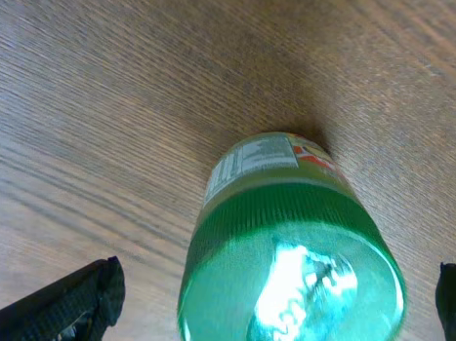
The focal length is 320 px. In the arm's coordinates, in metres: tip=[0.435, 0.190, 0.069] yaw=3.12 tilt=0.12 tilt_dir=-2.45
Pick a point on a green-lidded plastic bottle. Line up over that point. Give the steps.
Green-lidded plastic bottle: pixel (292, 277)
Spot straight below the gripper: (270, 280)
Offset right in the picture ≈ 0.006 m
Offset up in the picture ≈ 0.005 m
Picture right, in the arm's axes = (cos(yaw), sin(yaw)) = (cos(3.12), sin(3.12)) = (-1.000, 0.022)
Picture up, in the arm's axes = (-sin(yaw), cos(yaw)) = (-0.022, -1.000)
Move = offset right · picture right + offset up · picture up = 0.006 · (-1.000, 0.022) + 0.005 · (-0.022, -1.000) = (-0.006, -0.005) m
New position = tip + move = (0.435, 0.190) + (-0.006, -0.005) = (0.429, 0.185) m
Length of the move = √((-0.006)² + (-0.005)²) = 0.008 m
Lined up before the move (within 0.02 m)? 0.008 < 0.02, so yes
